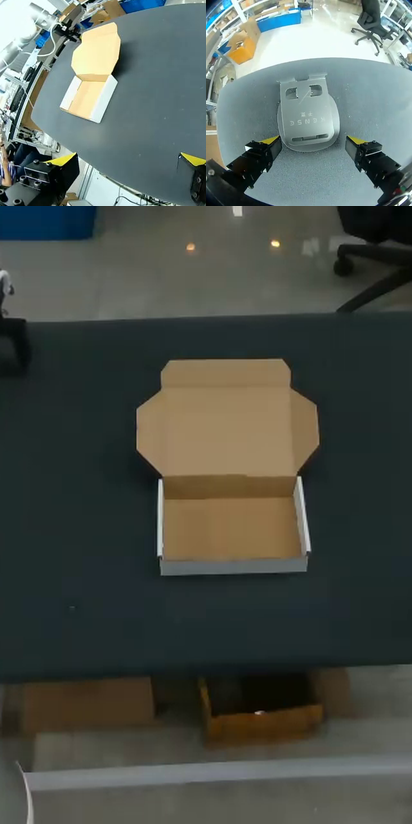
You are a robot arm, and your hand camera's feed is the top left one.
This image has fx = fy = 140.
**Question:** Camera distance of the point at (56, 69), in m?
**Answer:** It's about 0.844 m away.

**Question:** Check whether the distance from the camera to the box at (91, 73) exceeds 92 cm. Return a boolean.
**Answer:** False

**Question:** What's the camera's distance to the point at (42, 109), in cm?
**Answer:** The camera is 72.8 cm from the point at (42, 109).

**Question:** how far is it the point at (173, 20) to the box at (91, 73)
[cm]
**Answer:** Looks like 36.2 cm.

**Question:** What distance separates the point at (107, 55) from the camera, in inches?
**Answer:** Approximately 15.9 in.

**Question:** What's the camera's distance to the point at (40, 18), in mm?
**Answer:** Its depth is about 586 mm.

